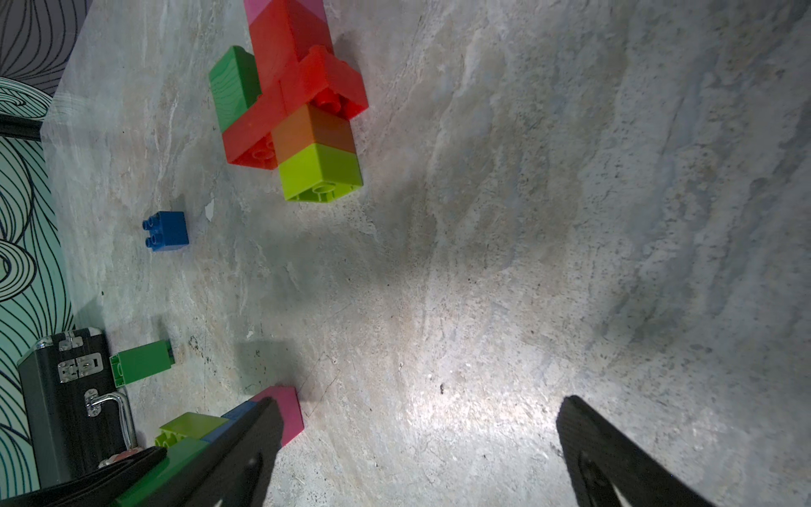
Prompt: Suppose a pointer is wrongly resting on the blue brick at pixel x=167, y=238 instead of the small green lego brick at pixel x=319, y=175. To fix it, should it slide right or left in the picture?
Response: right

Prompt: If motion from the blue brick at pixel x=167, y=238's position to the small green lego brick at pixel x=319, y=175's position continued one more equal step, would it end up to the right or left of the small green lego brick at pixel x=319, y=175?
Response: right

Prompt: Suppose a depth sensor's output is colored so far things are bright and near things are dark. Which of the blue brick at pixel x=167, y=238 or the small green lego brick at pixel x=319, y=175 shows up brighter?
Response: the blue brick

